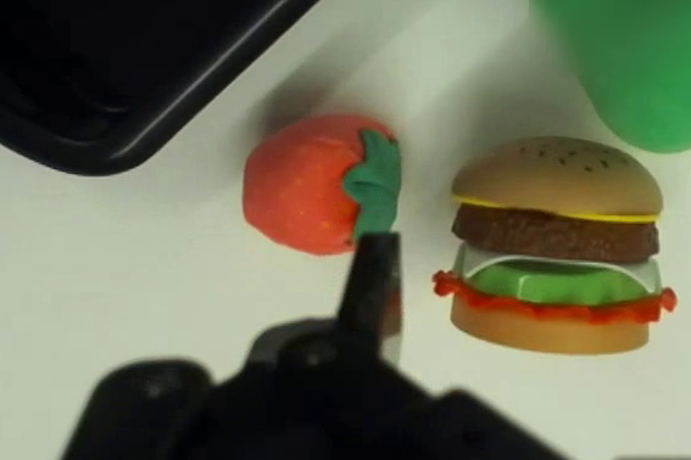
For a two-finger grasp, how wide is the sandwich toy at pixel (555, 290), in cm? 5.8 centimetres.
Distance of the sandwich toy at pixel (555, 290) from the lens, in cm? 25.3 centimetres.
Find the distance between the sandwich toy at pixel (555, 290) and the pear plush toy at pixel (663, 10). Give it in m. 0.084 metres.
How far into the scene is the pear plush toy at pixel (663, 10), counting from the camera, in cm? 24.3 centimetres.
